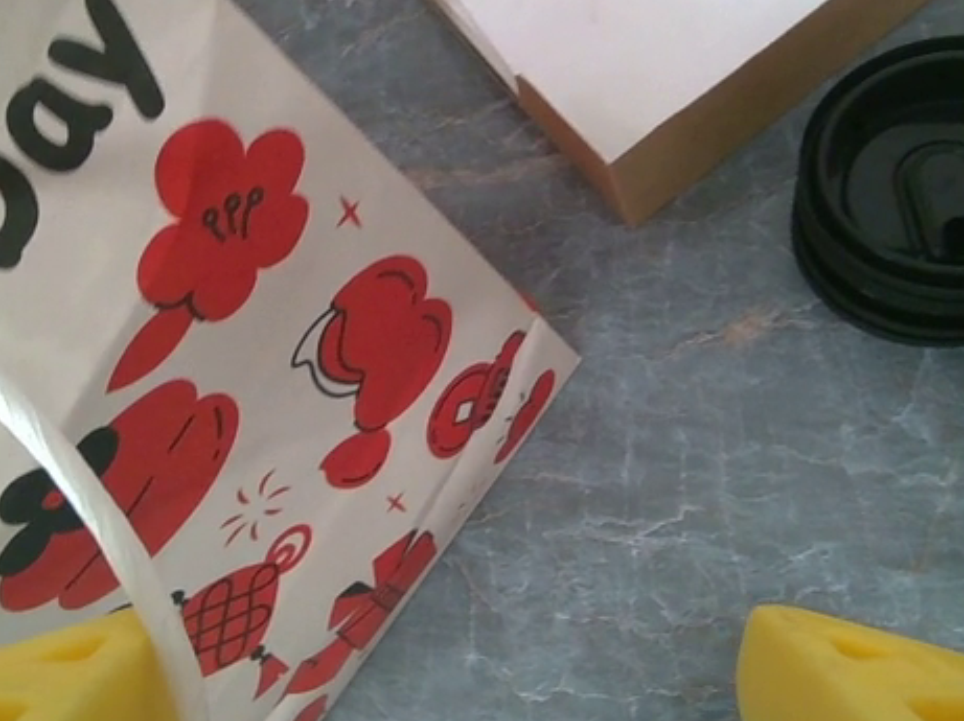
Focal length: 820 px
> Facing the same way as the lens, would the bag at pixel [105, 180] be off to your left or right?
left
> Swinging the camera right or left: which one points it more at the bag at pixel [105, 180]?
left
> Someone facing the camera is told to glance toward the napkin box at pixel [640, 180]. With 12 o'clock straight ahead, should they glance nearer 3 o'clock or 9 o'clock?
9 o'clock
